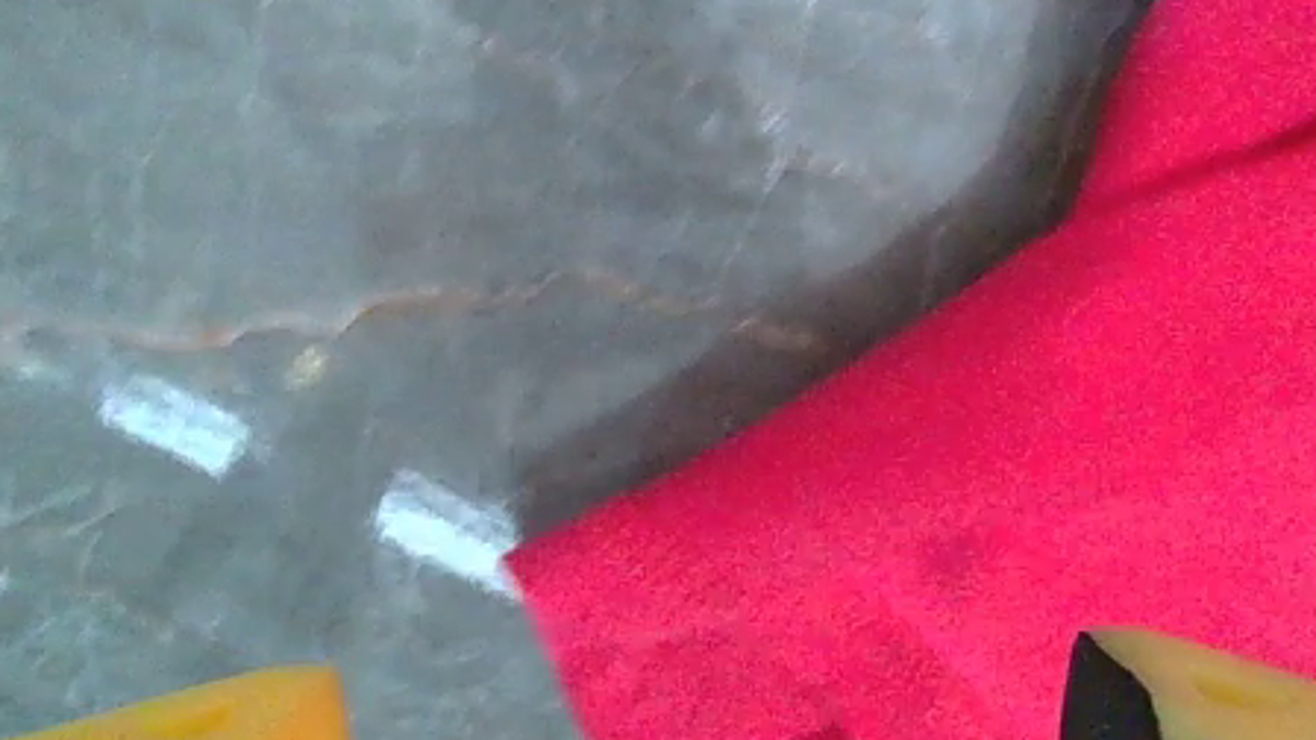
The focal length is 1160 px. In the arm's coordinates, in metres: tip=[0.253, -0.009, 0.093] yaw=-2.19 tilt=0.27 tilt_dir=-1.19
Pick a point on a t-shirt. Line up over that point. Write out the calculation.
T-shirt: at (1291, 292)
Where the gripper would land: (622, 372)
Offset right in the picture ≈ 0.091 m
Offset up in the picture ≈ 0.014 m
Picture right, in the arm's axes = (cos(yaw), sin(yaw)) = (cos(-2.19), sin(-2.19)) = (-0.580, -0.814)
Picture up, in the arm's axes = (-sin(yaw), cos(yaw)) = (0.814, -0.580)
Move = offset right · picture right + offset up · picture up = 0.091 · (-0.580, -0.814) + 0.014 · (0.814, -0.580) = (-0.041, -0.082) m
Goal = tip + move = (0.253, -0.009) + (-0.041, -0.082) = (0.212, -0.091) m
Distance to move = √((-0.041)² + (-0.082)²) = 0.092 m
Lined up before moving (within 0.02 m)? 0.092 ≥ 0.02, so no
